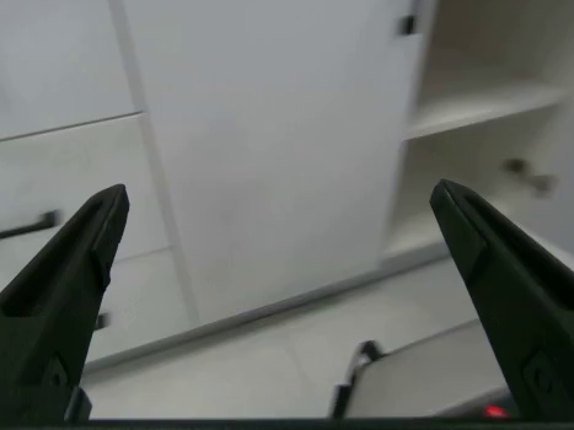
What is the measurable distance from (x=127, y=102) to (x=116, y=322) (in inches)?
14.70

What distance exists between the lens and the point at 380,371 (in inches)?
21.24

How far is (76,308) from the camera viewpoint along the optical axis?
86 mm

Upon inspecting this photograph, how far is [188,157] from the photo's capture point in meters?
0.527

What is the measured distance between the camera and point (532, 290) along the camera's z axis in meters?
0.089

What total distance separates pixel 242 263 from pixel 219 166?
0.644ft

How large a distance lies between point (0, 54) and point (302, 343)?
0.698m

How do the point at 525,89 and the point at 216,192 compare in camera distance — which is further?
the point at 525,89

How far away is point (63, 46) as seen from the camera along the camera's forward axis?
39.8 centimetres

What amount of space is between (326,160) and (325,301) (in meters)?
0.396

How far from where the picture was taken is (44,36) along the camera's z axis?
388 mm

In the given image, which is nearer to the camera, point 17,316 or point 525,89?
point 17,316

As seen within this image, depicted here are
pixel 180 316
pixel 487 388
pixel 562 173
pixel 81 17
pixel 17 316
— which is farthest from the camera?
pixel 562 173

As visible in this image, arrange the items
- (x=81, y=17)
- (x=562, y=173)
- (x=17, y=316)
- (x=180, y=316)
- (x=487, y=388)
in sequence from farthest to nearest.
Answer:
(x=562, y=173) > (x=180, y=316) > (x=487, y=388) > (x=81, y=17) > (x=17, y=316)

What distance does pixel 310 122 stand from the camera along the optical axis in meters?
0.575

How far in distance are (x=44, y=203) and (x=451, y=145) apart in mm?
928

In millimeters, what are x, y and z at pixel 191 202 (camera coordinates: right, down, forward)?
(-137, -19, 567)

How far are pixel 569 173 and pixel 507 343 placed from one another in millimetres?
905

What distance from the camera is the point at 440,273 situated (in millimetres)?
985

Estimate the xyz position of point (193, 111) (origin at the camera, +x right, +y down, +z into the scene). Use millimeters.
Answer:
(-116, -129, 493)

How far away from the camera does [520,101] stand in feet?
2.561

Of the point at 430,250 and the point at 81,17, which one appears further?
the point at 430,250

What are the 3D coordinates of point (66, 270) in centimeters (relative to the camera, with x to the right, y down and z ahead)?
(-5.0, 1.3, 8.8)
